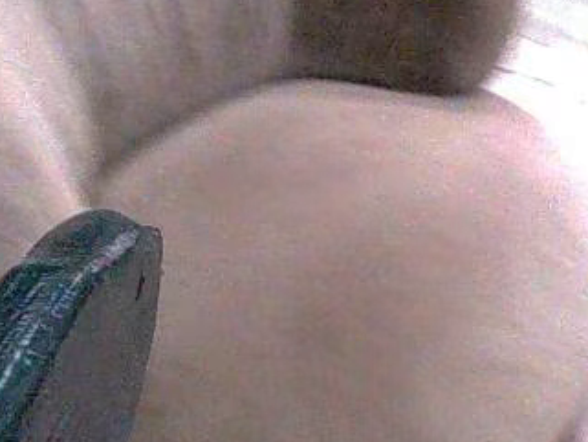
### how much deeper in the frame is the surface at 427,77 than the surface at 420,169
15.5cm.

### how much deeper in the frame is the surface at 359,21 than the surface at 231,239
23.7cm.

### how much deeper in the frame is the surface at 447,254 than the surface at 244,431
11.5cm.

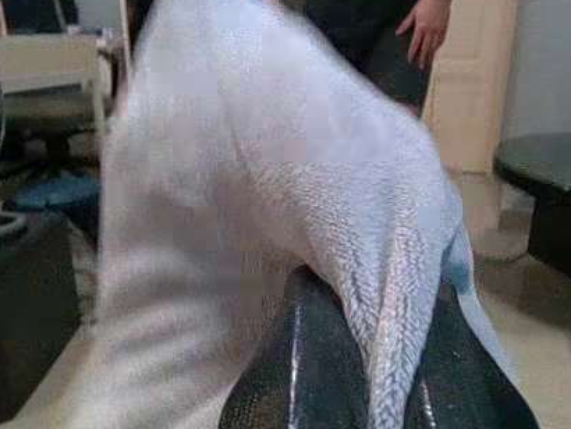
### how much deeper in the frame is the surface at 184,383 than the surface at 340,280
4.6cm.

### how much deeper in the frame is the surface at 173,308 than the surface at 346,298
5.4cm.

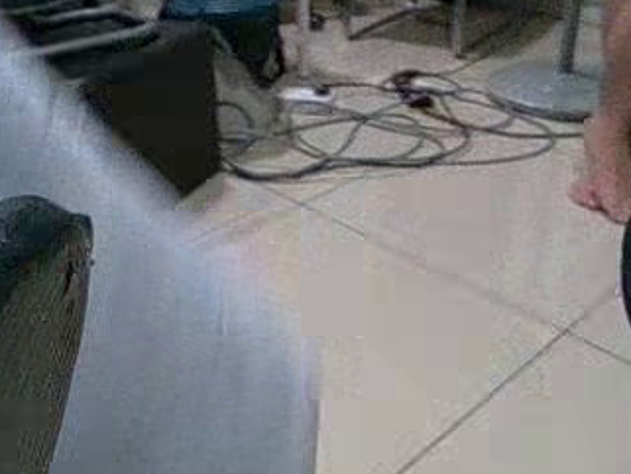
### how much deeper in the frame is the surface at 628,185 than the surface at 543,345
22.7cm.

